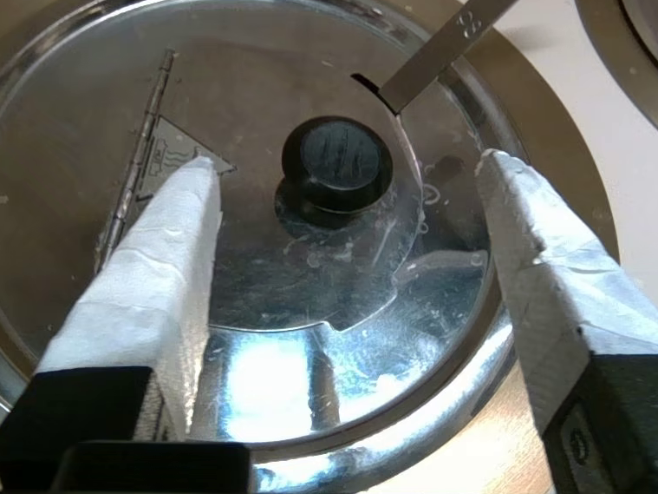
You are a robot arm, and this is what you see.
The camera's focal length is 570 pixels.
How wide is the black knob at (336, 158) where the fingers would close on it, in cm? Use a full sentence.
A gripper closing on the black knob at (336, 158) needs an opening of about 4.4 centimeters.

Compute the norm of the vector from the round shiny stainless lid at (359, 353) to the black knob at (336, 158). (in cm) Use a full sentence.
A string stretched from the round shiny stainless lid at (359, 353) to the black knob at (336, 158) would measure 7.3 centimeters.

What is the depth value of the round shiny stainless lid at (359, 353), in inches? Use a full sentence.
The depth of the round shiny stainless lid at (359, 353) is 7.9 inches.

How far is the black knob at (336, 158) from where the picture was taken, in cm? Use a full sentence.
Relative to the camera, the black knob at (336, 158) sits at a depth of 21.7 centimeters.

